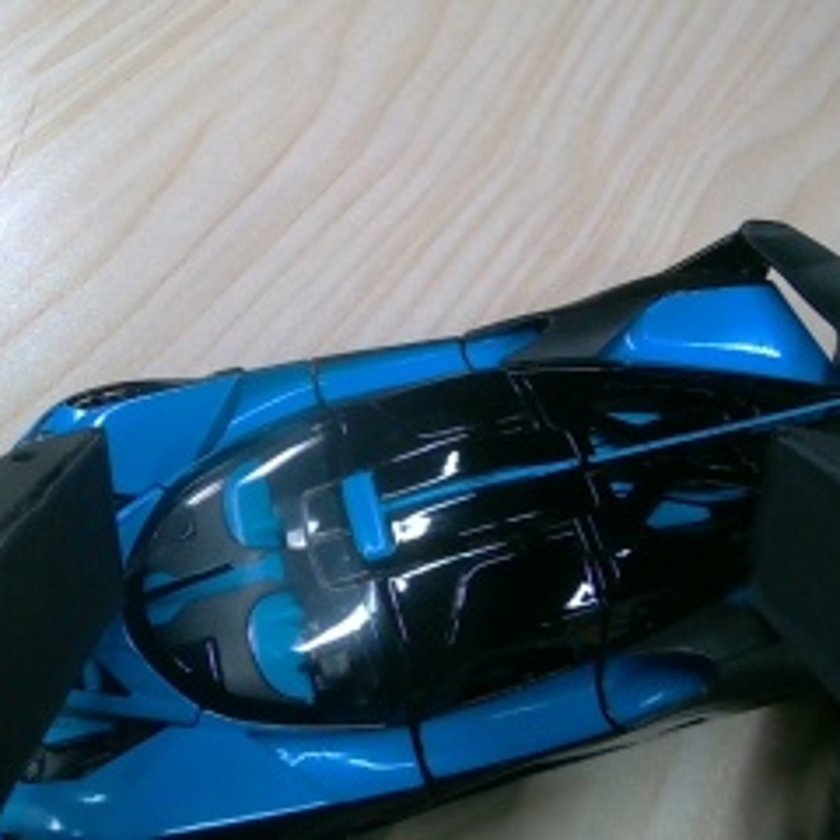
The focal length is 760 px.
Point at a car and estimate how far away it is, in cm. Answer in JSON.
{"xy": [435, 523], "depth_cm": 9.4}
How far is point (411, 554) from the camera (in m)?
0.093
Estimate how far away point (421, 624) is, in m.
0.092
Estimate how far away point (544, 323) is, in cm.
12.4
